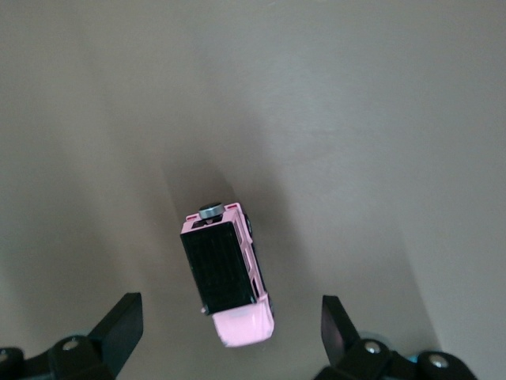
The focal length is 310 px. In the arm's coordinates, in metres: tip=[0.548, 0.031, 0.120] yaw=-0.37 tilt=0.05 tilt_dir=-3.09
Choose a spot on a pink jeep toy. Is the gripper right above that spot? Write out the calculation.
Pink jeep toy: at (217, 233)
Where the gripper would land: (242, 263)
Error right in the picture ≈ -0.017 m
Error up in the picture ≈ 0.022 m
Picture right, in the arm's axes = (cos(yaw), sin(yaw)) = (cos(-0.37), sin(-0.37)) = (0.932, -0.362)
Picture up, in the arm's axes = (-sin(yaw), cos(yaw)) = (0.362, 0.932)
Move = error right · picture right + error up · picture up = -0.017 · (0.932, -0.362) + 0.022 · (0.362, 0.932) = (-0.008, 0.027) m
Target = tip + move = (0.548, 0.031) + (-0.008, 0.027) = (0.540, 0.058) m
Distance to move = √((-0.008)² + 0.027²) = 0.028 m
Lined up (within 0.02 m)? 0.028 ≥ 0.02, so no
